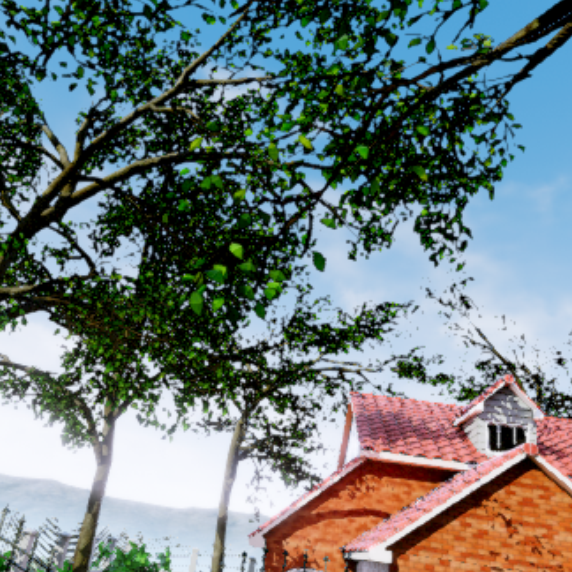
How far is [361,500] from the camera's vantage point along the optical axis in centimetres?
1860

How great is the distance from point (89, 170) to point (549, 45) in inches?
589

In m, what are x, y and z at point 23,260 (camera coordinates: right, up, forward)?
(-7.89, 0.79, 16.63)

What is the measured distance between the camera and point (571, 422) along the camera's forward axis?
24012 mm

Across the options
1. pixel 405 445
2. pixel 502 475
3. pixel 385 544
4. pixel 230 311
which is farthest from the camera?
pixel 405 445

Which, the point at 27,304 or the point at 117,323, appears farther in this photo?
the point at 27,304

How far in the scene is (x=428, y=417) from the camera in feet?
73.7

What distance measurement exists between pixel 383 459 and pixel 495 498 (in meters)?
5.99

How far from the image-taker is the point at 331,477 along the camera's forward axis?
61.3 ft

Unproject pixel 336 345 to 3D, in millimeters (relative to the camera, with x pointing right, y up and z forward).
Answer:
(1644, -1958, 19181)

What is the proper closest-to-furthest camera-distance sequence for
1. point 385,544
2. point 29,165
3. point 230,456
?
point 385,544
point 29,165
point 230,456

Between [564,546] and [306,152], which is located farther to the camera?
[564,546]

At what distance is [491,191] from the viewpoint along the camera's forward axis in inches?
300

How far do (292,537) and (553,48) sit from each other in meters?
16.4

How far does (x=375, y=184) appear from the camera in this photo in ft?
12.8

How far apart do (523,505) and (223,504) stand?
21043 mm

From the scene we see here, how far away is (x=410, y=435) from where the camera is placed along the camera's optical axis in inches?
793

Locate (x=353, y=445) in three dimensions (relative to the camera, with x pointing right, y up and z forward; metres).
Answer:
(2.77, -6.64, 23.94)

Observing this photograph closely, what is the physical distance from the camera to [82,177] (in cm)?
1371

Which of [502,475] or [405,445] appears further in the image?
[405,445]

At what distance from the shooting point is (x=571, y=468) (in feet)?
62.3

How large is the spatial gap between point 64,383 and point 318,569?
9859mm

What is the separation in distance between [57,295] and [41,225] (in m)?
2.87
